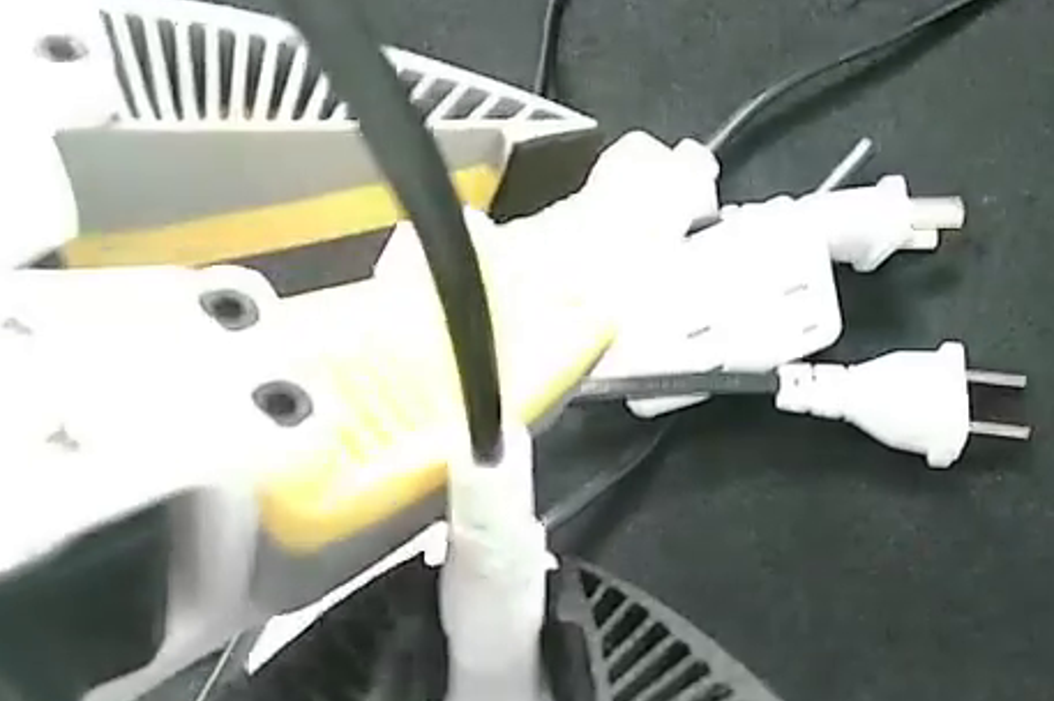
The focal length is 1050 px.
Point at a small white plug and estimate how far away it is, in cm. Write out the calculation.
Pixel: (870, 224)
Edges: (826, 234), (962, 207)
Size in the image = √((962 - 826)² + (234 - 207)²) = 139 px
Physical size ≈ 3.0 cm
Distance = focal length · physical size / size in the image = 1050 · 3.0 / 139 = 22.7 cm
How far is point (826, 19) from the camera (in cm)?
26.3
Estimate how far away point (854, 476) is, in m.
0.223
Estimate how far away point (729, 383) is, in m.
0.216
